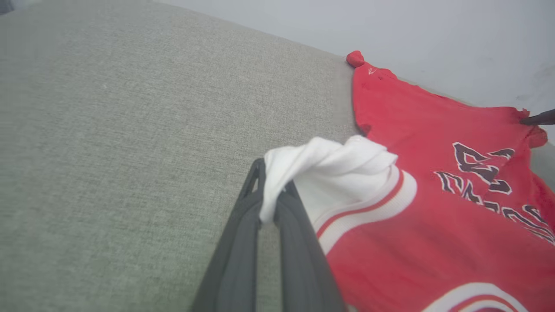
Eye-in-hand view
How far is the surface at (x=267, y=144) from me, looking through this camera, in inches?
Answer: Looks like 7.0 inches.
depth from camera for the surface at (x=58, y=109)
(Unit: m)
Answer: That's 0.151 metres.
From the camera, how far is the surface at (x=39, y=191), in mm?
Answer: 117 millimetres.
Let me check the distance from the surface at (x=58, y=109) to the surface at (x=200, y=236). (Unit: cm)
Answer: About 14.5 centimetres, straight-line.
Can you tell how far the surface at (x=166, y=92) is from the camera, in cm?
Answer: 18.7 centimetres from the camera.
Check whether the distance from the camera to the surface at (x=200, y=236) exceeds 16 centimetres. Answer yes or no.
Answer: no
